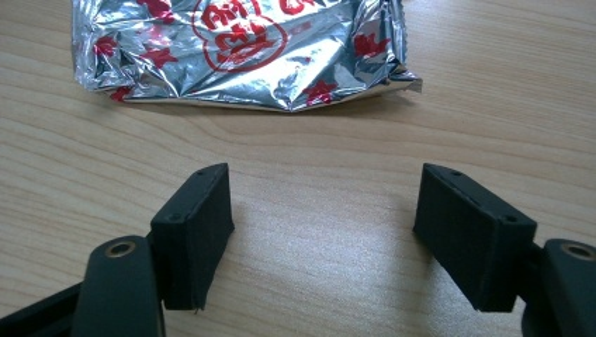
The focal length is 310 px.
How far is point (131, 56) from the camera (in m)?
0.135
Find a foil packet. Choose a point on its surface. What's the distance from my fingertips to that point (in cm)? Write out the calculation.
Where the fingertips would meet: pixel (321, 191), depth ≈ 11.2 cm
Foil packet: pixel (281, 55), depth ≈ 14.0 cm
Ahead = object depth − fingertip depth = 14.0 − 11.2 = 2.8 cm
Right of the fingertips ≈ -1.6 cm
Down from the fingertips ≈ -6.0 cm
Total distance = √(ahead² + right² + down²) = √(2.8² + (-1.6)² + (-6.0)²) = 6.8 cm
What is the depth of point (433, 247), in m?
0.086
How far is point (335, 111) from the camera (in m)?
0.131
